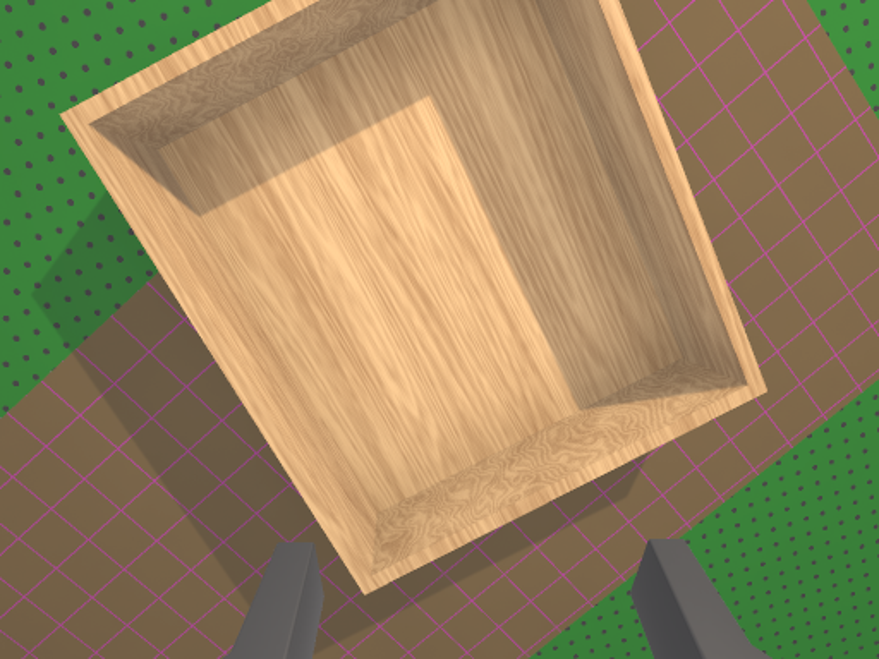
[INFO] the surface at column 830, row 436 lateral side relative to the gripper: right
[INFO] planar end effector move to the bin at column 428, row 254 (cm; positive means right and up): (-1.0, 0.4)
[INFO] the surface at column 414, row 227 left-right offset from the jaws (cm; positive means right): -1.7
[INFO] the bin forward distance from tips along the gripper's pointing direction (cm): 15.9
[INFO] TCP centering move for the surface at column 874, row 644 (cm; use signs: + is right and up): (26.1, -22.6)
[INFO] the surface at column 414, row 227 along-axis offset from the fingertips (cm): 16.3
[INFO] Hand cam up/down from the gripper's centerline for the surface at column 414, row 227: up
